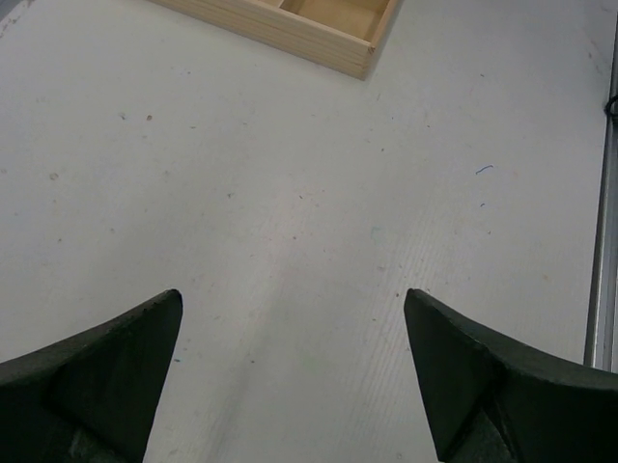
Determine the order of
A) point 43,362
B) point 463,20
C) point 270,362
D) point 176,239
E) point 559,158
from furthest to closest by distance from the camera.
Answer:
point 463,20 > point 559,158 > point 176,239 > point 270,362 > point 43,362

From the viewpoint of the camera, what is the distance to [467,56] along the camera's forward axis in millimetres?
473

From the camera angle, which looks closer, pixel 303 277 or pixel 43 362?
pixel 43 362

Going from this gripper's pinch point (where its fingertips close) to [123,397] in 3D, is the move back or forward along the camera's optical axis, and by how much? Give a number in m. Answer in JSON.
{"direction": "back", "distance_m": 0.048}

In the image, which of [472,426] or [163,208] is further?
[163,208]

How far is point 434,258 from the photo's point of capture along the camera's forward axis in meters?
0.37

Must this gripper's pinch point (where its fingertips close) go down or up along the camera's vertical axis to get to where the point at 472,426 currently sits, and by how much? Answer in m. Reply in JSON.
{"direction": "down", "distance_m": 0.022}

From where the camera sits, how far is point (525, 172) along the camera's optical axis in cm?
42.0

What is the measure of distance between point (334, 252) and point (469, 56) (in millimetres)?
321

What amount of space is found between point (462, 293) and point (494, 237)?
74 mm

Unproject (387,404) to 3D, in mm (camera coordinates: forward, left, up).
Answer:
(320, -62, -145)

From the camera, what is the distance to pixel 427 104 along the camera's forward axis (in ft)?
1.44

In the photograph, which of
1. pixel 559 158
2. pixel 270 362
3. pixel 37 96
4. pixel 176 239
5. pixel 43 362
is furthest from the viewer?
pixel 559 158

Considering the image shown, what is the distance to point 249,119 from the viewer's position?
0.40 m

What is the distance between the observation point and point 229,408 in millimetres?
306

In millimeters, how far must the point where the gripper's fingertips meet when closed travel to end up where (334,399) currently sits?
206

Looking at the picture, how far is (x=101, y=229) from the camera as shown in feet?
1.13

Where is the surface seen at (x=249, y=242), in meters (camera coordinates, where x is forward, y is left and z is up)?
(0.356, 0.062, -0.008)

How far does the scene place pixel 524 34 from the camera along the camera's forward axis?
0.50 m

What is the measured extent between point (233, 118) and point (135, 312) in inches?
12.81

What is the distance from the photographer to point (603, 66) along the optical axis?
1.618 ft

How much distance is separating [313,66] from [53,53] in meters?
0.29

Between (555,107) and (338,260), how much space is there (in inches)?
13.55

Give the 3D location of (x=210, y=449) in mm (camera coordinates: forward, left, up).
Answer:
(294, 82, -169)

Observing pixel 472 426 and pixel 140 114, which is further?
pixel 140 114

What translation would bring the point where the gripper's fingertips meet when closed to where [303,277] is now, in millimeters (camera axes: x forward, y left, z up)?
(202, 3, -15)

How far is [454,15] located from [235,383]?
1.705 feet
